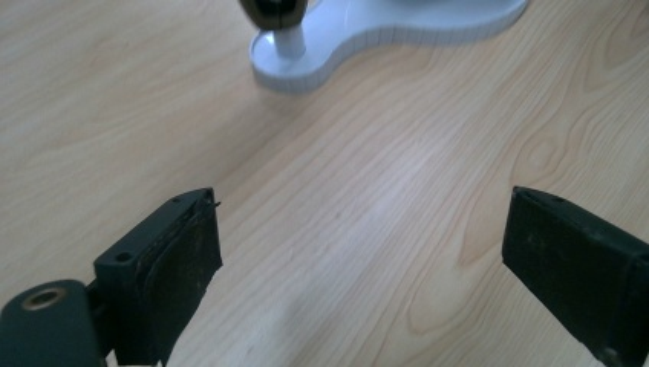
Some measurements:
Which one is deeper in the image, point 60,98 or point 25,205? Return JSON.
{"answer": "point 60,98"}

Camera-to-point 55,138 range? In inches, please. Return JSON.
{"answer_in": 8.6}

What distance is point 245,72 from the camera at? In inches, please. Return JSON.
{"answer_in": 9.3}

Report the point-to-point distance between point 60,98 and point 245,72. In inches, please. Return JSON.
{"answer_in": 5.2}

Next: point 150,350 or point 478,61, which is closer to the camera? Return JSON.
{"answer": "point 150,350"}

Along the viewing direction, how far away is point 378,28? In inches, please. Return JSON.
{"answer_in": 9.2}

